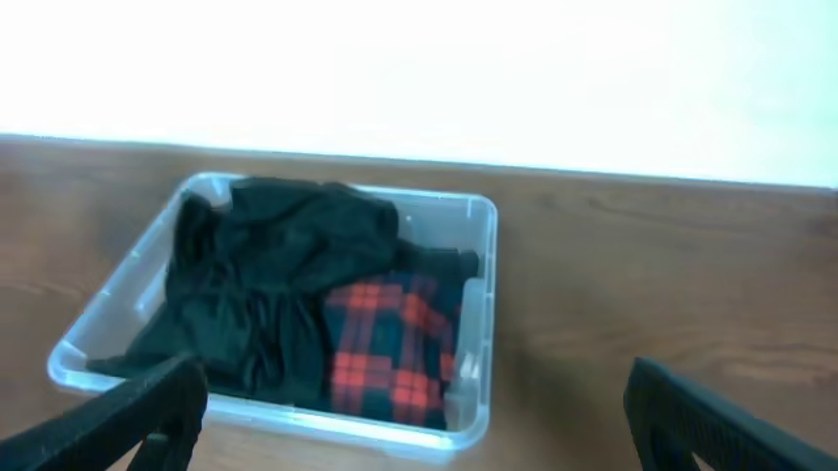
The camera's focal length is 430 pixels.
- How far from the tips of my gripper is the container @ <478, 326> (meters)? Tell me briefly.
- Straight-line range from the fingertips to the container @ <478, 326>: 0.322 meters.
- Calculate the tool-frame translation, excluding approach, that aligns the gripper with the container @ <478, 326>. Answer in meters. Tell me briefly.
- Move the gripper 0.059 meters right and 0.178 meters down.
